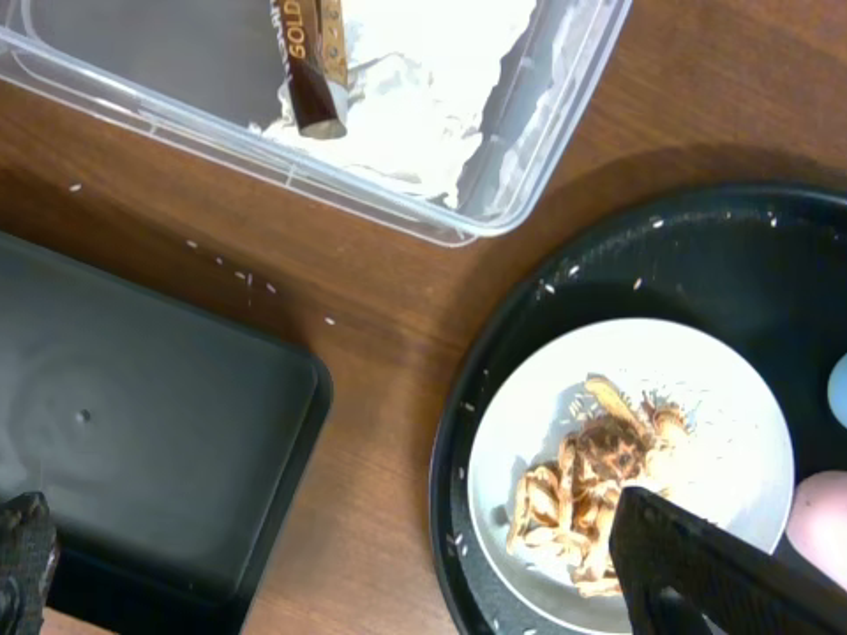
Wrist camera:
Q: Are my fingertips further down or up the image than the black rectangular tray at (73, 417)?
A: down
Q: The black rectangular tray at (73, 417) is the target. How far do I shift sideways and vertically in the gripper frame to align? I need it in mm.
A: left 162 mm / down 135 mm
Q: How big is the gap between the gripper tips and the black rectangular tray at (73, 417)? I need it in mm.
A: approximately 302 mm
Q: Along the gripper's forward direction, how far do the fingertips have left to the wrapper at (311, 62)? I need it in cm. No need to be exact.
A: approximately 25 cm
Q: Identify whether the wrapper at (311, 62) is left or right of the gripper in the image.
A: left
